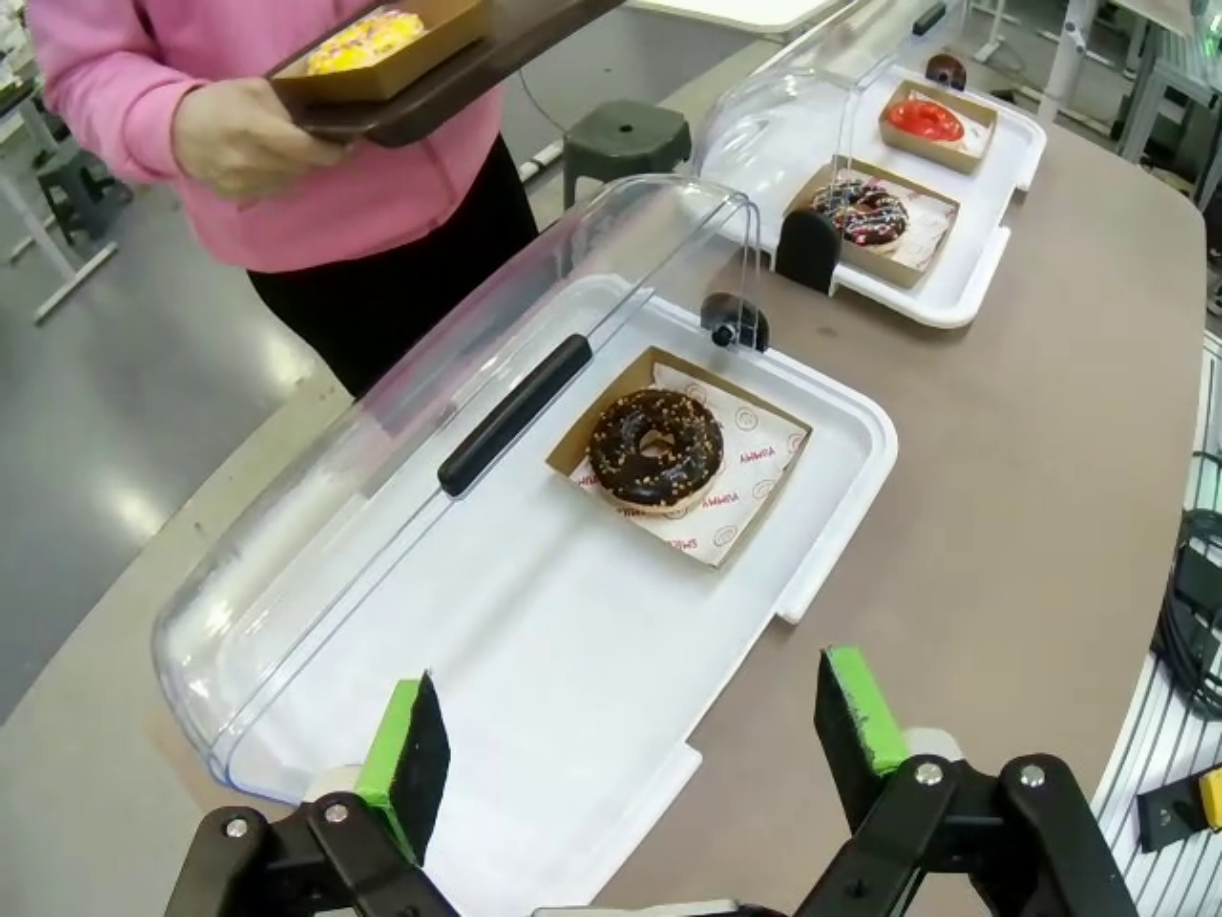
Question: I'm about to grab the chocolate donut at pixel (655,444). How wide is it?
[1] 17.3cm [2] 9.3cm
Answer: 2

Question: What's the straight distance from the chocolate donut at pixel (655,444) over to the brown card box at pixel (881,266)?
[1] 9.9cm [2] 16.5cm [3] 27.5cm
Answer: 3

